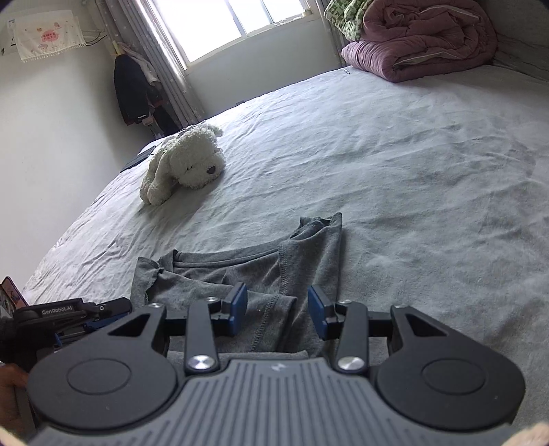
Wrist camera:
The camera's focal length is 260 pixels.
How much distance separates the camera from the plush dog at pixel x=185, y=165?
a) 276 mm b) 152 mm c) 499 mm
c

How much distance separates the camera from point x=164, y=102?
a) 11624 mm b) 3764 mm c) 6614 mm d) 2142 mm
d

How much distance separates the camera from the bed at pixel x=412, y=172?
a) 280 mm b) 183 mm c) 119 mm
a

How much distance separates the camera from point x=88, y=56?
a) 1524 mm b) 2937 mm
a

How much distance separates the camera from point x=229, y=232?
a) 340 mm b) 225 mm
a

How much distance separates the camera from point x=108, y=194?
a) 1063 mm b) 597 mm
a

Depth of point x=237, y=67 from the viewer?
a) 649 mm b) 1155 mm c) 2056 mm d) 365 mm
c

